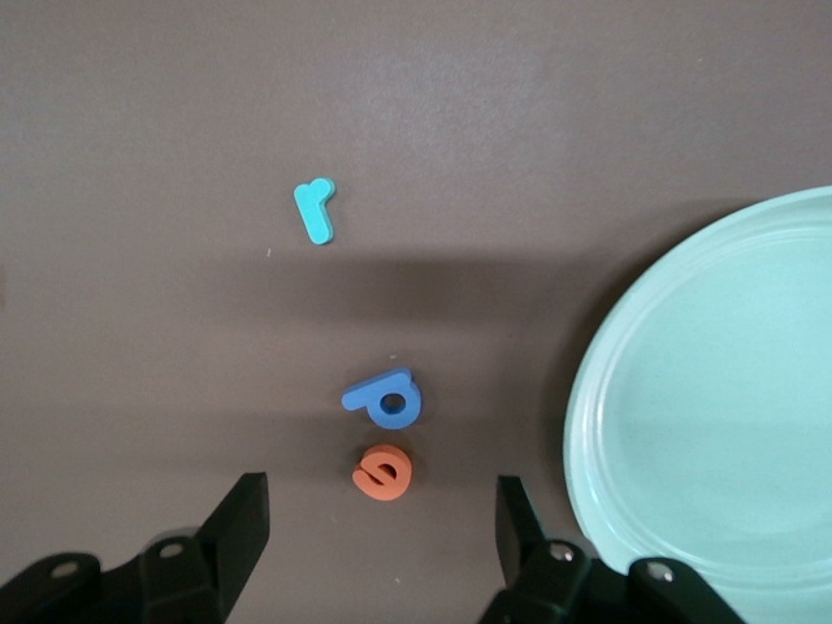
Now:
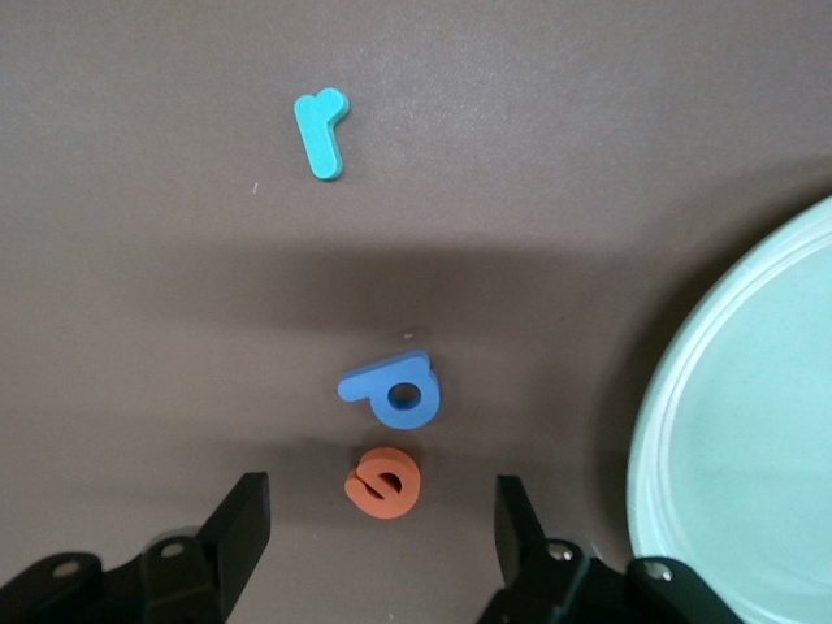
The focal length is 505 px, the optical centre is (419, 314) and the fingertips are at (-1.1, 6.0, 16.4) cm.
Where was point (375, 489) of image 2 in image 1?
[376, 477]
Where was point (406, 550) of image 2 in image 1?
[405, 525]
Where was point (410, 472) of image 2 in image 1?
[402, 462]
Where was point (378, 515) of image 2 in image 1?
[380, 498]
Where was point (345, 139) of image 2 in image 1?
[334, 213]
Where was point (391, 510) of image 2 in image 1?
[390, 493]
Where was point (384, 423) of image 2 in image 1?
[379, 425]
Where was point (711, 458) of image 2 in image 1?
[637, 436]
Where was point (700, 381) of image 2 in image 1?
[621, 378]
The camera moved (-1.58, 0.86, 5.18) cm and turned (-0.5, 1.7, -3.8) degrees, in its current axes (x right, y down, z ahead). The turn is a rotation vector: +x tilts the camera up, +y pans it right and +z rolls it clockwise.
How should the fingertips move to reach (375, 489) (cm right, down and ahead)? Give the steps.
Same point in image 1: (376, 477)
Lens distortion: small
With the camera's turn undone = (376, 477) rotated by (0.5, -1.7, 3.8) degrees = (350, 469)
Shift in x = 350 - 375 = -25 px
Pixels from centre = 350 - 419 = -69 px
Depth = (focal length * move right - pixels from centre * move ahead) / shift = (505 * (-1.58) - (-69) * 5.18) / (-25) = (-797.9 - (-357.42)) / (-25) = -440.48 / (-25) = 17.6 cm
Right of the camera = (x - centre x) * depth / focal length = (375 - 419) * 17.6 / 505 = -1.5 cm
Down from the camera = (y - centre y) * depth / focal length = (489 - 314) * 17.6 / 505 = 6.1 cm
From the fingertips = (right, down, depth) - fingertips = (-1.5, 6.1, 17.6) - (-1.1, 6.0, 16.4) = (-0.4, 0.1, 1.2) cm
Would the fingertips close on that exact spot? maybe
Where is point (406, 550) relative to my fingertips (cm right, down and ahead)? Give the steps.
Same point in image 1: (405, 525)
Lens distortion: small
With the camera's turn undone = (405, 525) rotated by (0.5, -1.7, 3.8) degrees = (376, 518)
Shift in y = 518 - 550 = -32 px
Pixels from centre = 518 - 314 = 204 px
Depth = (focal length * move down - pixels from centre * move ahead) / shift = (505 * 0.86 - 204 * 5.18) / (-32) = (434.3 - 1056.72) / (-32) = -622.42 / (-32) = 19.5 cm
Right of the camera = (x - centre x) * depth / focal length = (406 - 419) * 19.5 / 505 = -0.5 cm
Down from the camera = (y - centre y) * depth / focal length = (550 - 314) * 19.5 / 505 = 9.1 cm
From the fingertips = (right, down, depth) - fingertips = (-0.5, 9.1, 19.5) - (-1.1, 6.0, 16.4) = (0.6, 3.1, 3.1) cm
Would the fingertips close on that exact spot? no
